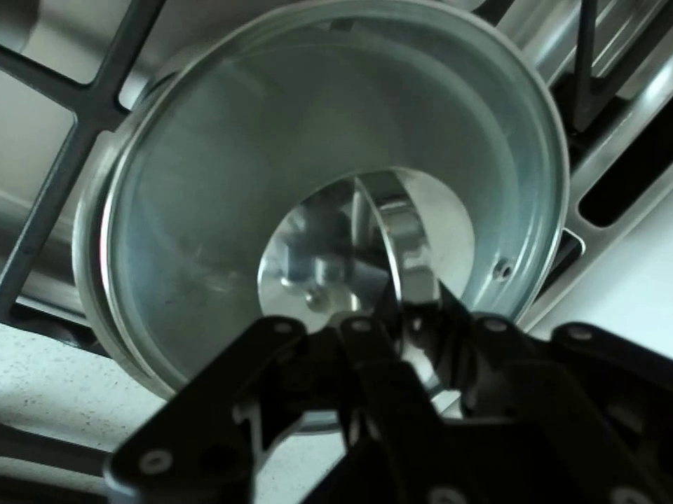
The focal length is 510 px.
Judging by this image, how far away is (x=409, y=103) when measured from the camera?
18.0 cm

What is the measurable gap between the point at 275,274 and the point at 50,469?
0.324 meters

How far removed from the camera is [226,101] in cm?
16.4

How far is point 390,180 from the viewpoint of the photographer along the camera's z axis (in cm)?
17.8

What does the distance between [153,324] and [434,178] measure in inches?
4.57

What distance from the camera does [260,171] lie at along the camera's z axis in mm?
178

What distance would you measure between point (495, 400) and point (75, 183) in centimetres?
23.7

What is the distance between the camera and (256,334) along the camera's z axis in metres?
0.122

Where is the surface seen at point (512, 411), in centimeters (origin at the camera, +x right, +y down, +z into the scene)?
(3.5, 3.2, 10.3)

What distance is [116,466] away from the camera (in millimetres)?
82

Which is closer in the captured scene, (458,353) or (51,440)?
(458,353)

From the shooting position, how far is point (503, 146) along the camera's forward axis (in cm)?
19.6

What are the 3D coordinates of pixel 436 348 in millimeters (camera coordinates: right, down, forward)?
(30, 29, 154)

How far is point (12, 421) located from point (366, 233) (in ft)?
1.138

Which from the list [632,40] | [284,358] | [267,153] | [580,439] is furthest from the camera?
[632,40]

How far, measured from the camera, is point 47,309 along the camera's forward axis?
31.0 centimetres

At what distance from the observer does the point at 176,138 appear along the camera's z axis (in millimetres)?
164

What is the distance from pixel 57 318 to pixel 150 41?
17.6 centimetres

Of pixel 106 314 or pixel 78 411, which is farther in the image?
pixel 78 411

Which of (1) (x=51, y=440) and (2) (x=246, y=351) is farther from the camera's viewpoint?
(1) (x=51, y=440)

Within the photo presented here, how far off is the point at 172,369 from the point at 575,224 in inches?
10.57

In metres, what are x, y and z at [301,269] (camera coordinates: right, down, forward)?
(-0.013, 0.006, 0.187)

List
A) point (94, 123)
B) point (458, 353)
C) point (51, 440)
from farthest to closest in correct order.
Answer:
1. point (51, 440)
2. point (94, 123)
3. point (458, 353)
